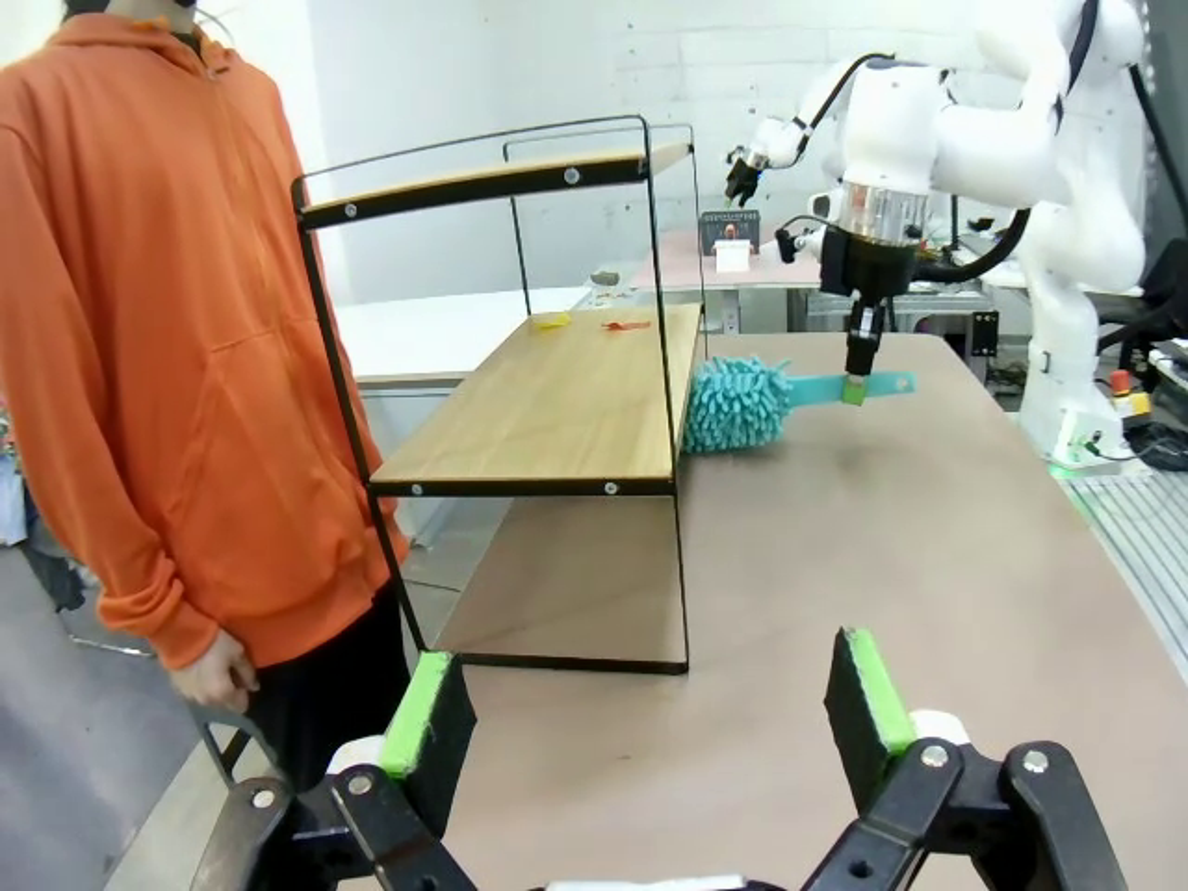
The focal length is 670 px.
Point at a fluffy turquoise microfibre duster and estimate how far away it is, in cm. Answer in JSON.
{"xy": [739, 400], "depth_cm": 71.6}
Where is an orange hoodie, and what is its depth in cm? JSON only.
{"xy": [167, 385], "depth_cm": 50.6}
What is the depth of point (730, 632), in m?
0.493
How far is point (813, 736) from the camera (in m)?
0.393
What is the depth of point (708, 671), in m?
0.459
